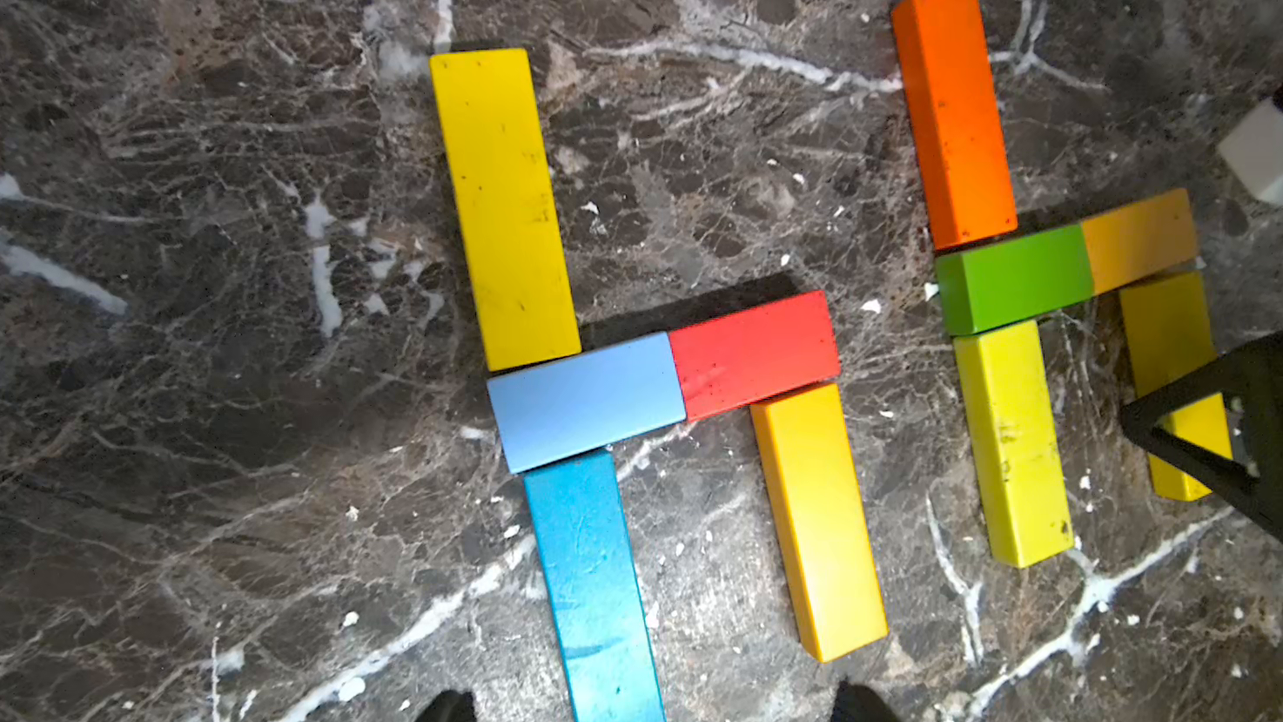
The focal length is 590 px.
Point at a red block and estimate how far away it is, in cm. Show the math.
Pixel: (755, 354)
Endpoints: (742, 311), (767, 398)
Apparent size = √((767 - 742)² + (398 - 311)²) = 91 px
True size ≈ 2.9 cm
Distance from the camera = focal length · true size / apparent size = 590 · 2.9 / 91 = 18.8 cm
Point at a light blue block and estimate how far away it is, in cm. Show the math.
Pixel: (575, 404)
Endpoints: (497, 428), (676, 376)
Apparent size = √((676 - 497)² + (428 - 376)²) = 186 px
True size ≈ 5.9 cm
Distance from the camera = focal length · true size / apparent size = 590 · 5.9 / 186 = 18.7 cm
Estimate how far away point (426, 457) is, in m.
0.190
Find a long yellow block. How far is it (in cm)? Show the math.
Pixel: (808, 466)
Endpoints: (793, 393), (847, 651)
Apparent size = √((847 - 793)² + (651 - 393)²) = 264 px
True size ≈ 9.0 cm
Distance from the camera = focal length · true size / apparent size = 590 · 9.0 / 264 = 20.1 cm
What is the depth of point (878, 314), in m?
0.232
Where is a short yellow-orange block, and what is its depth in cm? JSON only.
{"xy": [1167, 317], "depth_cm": 25.4}
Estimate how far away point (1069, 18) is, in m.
0.253
